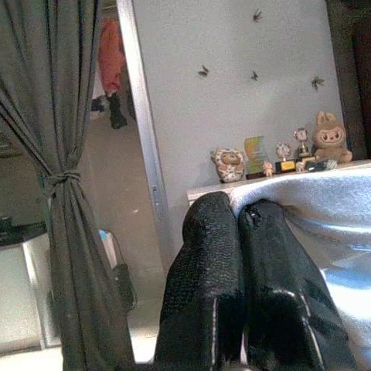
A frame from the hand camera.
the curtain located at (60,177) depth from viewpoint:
1.23 meters
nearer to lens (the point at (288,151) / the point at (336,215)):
the point at (336,215)
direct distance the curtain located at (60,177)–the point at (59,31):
0.55 meters
